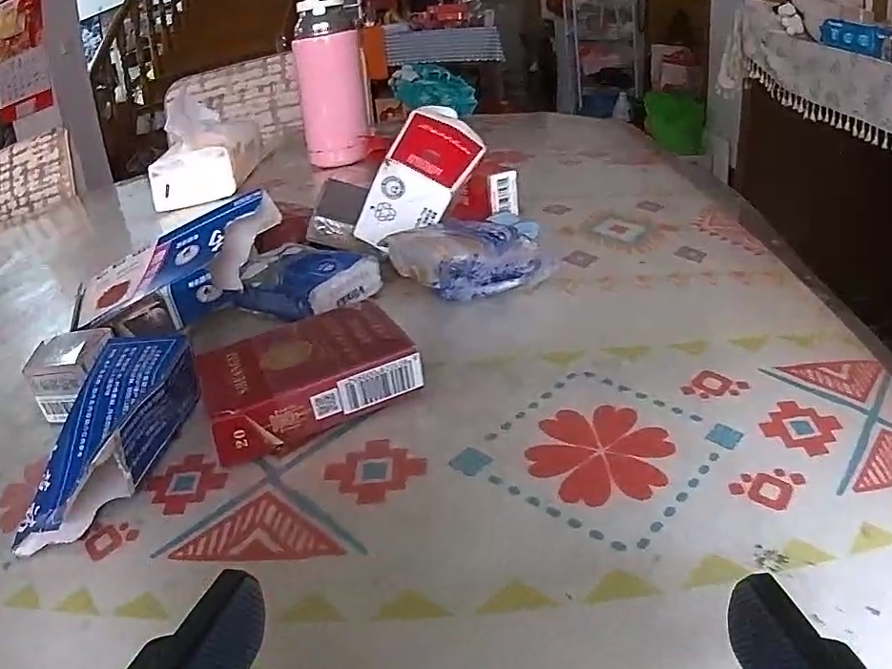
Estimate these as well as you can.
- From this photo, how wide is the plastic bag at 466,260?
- I'd put it at 38 mm.
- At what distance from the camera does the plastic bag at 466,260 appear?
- Looks like 264 mm.
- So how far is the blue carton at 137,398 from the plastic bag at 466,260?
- My estimate is 157 mm.
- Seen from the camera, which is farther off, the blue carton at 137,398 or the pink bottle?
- The pink bottle, it's more distant.
